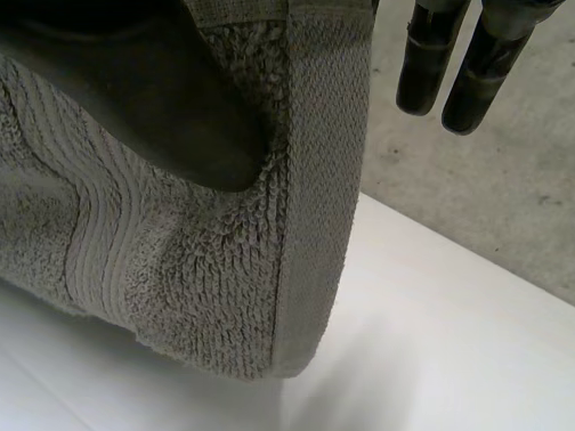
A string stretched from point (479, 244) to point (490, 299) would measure 12.7 cm.
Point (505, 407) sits 37.5 cm from the camera.
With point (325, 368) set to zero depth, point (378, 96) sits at 30.5 cm.
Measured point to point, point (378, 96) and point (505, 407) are 43.7 cm apart.
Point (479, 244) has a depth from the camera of 62.5 cm.
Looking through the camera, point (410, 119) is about 63.5 cm away.
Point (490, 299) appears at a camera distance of 51.7 cm.
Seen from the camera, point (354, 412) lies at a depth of 32.2 cm.
